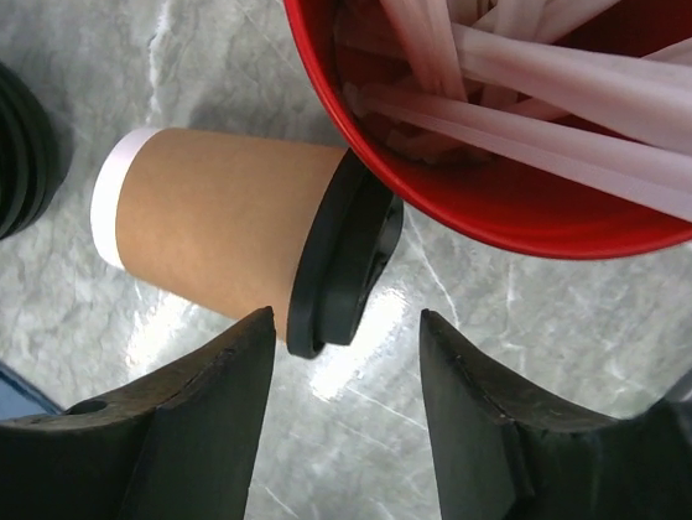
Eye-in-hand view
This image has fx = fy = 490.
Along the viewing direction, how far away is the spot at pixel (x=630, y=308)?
25.0 cm.
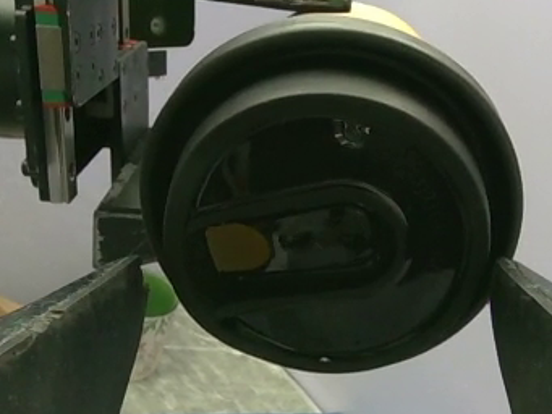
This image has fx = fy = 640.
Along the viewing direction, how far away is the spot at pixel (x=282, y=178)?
13.3 cm.
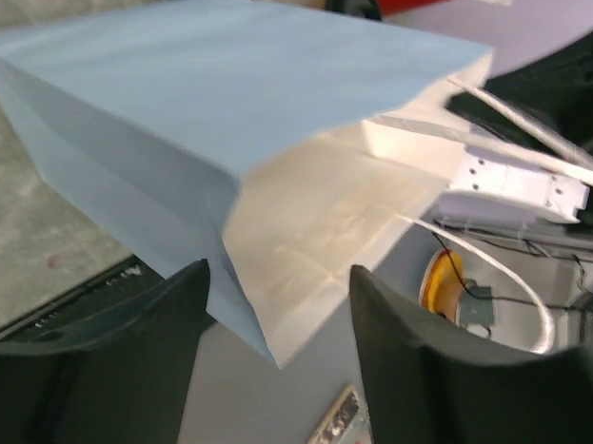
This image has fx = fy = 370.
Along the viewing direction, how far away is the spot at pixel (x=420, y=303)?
85.2 cm.
